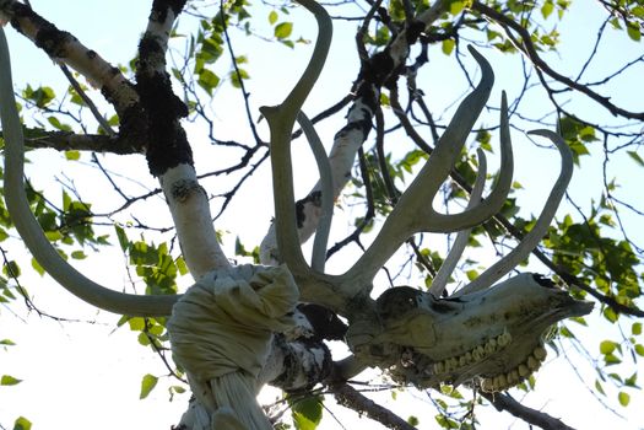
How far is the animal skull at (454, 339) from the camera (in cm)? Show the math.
Edges: (346, 337), (592, 311)
Actual size ≈ 27.9 cm
Size in pixels = √((592 - 346)² + (337 - 311)²) = 247 px
Focal length ≈ 2840 px
Distance = focal length · actual size / size in pixels = 2840 · 27.9 / 247 = 320.8 cm
